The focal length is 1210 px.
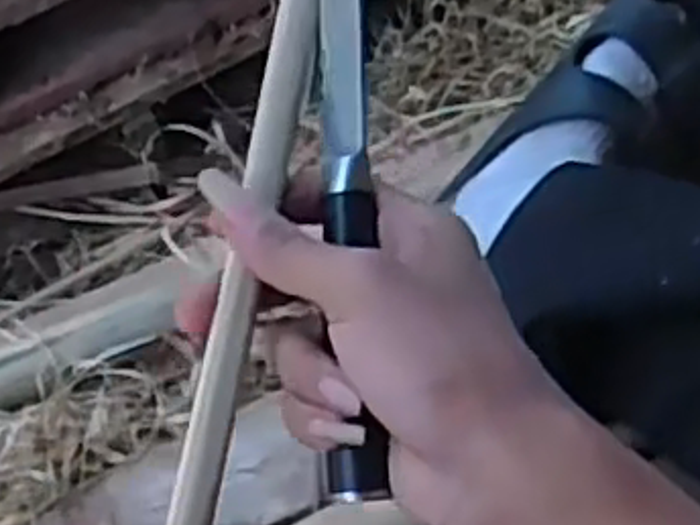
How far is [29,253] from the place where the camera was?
1092 millimetres

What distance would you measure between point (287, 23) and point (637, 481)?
0.614ft

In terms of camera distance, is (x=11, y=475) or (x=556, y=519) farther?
(x=11, y=475)

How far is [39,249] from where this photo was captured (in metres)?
1.095

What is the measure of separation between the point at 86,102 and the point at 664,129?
0.512 m

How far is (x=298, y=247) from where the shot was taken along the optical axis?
14.24 inches

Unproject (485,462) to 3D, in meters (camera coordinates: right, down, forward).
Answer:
(0.038, 0.056, 0.336)

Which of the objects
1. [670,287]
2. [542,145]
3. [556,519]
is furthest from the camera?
[542,145]

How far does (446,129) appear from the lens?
103.3cm

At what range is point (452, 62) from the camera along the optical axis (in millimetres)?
1104

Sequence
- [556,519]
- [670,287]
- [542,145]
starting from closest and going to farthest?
[556,519] < [670,287] < [542,145]

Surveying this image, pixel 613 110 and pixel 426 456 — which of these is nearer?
pixel 426 456

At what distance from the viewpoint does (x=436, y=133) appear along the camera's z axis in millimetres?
1035

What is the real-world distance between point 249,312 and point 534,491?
4.11 inches

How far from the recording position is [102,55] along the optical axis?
102.3 centimetres

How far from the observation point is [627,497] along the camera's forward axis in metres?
0.330

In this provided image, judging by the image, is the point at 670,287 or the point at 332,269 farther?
the point at 670,287

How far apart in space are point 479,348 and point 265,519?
1.228 feet

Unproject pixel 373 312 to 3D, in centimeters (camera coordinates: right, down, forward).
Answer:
(0.7, 1.4, 34.2)

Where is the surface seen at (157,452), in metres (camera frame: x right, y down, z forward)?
(-0.123, 0.121, 0.762)

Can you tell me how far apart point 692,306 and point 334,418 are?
0.236 meters

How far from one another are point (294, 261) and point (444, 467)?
0.249 feet

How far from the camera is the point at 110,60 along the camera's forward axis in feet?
3.365
